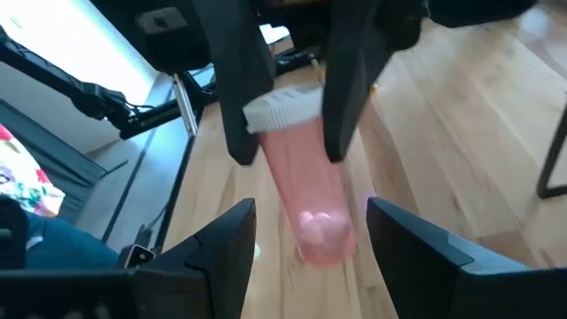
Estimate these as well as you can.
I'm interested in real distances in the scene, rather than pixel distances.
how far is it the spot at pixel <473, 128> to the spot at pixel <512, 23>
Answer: Roughly 0.24m
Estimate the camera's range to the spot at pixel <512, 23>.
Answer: Roughly 0.47m
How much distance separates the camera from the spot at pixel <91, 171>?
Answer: Roughly 2.42m
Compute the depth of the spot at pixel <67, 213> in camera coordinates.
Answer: Roughly 2.12m
